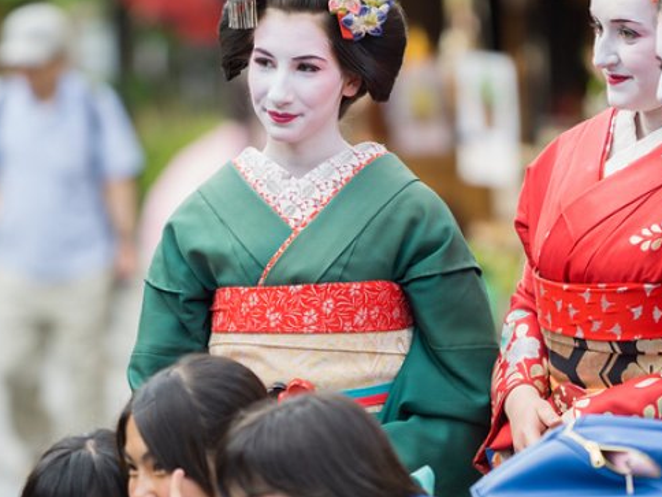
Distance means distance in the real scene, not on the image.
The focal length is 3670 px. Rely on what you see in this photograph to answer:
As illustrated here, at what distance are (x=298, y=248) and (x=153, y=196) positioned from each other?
16416 millimetres

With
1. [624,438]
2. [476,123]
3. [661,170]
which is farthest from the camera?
[476,123]

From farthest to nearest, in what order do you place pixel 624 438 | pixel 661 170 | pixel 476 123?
pixel 476 123, pixel 661 170, pixel 624 438

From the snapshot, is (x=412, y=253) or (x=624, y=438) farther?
(x=412, y=253)

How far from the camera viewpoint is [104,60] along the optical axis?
37037mm

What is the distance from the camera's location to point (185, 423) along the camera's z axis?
6.25m

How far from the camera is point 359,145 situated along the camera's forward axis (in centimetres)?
736

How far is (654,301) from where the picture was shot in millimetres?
6662

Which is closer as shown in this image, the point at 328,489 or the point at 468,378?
the point at 328,489

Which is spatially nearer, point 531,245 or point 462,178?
point 531,245

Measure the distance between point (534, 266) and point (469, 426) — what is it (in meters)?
0.34

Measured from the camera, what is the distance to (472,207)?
23.2 m

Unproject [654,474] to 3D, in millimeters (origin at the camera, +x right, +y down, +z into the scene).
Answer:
(488, 341, 5549)

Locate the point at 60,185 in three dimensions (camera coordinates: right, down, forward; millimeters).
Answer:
(-1130, -263, 15361)

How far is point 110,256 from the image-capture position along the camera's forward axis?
1551cm

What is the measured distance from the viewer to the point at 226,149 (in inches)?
895

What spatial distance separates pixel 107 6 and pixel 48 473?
28.0m

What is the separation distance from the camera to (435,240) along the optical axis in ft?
23.3

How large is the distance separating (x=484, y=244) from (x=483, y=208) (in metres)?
2.58

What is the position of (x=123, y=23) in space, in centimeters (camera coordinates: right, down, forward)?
(-192, -208, 3410)

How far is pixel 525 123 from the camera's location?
20.6 metres

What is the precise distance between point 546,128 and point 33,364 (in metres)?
6.46

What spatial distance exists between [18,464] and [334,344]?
388 inches
